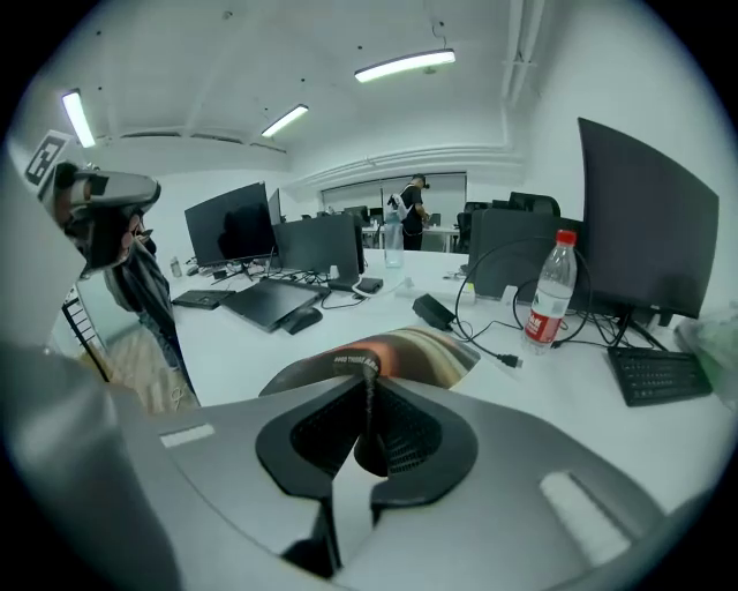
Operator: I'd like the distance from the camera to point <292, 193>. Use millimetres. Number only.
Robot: 4486
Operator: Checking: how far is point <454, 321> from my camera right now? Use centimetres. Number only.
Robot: 38.1
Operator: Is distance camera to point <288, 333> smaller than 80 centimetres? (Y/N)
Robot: Y
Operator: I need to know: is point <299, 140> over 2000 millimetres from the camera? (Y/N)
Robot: Y
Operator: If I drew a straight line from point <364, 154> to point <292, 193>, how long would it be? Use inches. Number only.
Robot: 101.3
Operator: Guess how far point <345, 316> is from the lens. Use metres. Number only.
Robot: 0.446
